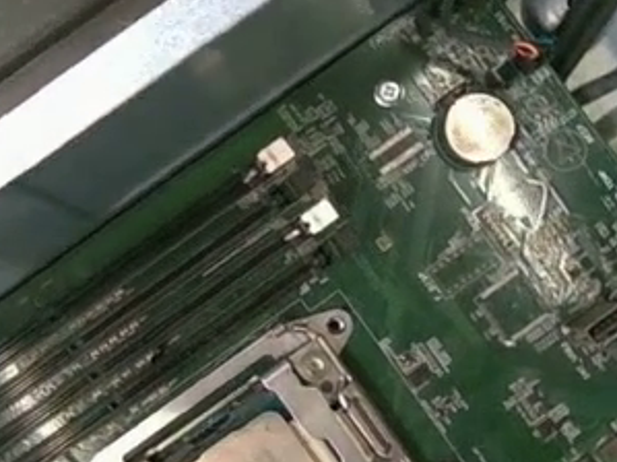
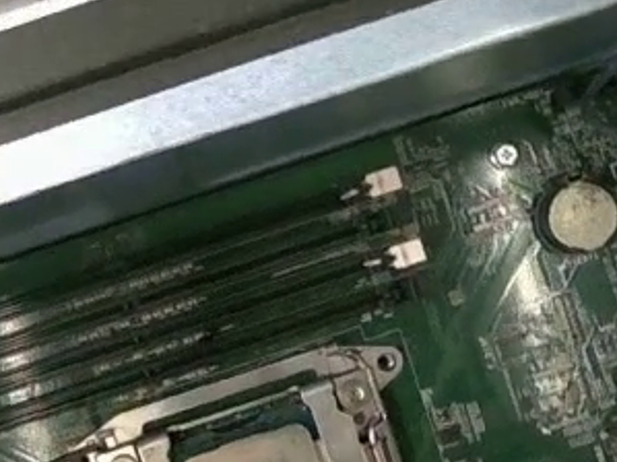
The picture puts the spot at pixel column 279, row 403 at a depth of 23 cm.
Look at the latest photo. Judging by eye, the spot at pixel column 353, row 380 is 23 cm from the camera.
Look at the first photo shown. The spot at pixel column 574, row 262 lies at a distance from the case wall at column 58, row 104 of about 19 cm.
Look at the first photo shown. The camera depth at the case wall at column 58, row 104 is 9 cm.
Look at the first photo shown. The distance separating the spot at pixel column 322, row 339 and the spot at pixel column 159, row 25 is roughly 16 cm.
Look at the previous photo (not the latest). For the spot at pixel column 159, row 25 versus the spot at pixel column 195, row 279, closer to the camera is the spot at pixel column 159, row 25.
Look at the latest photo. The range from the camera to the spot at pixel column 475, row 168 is 25 cm.
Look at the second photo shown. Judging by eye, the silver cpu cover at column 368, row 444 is 23 cm from the camera.
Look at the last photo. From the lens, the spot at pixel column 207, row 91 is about 9 cm away.
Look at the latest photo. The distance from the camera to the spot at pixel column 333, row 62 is 9 cm.
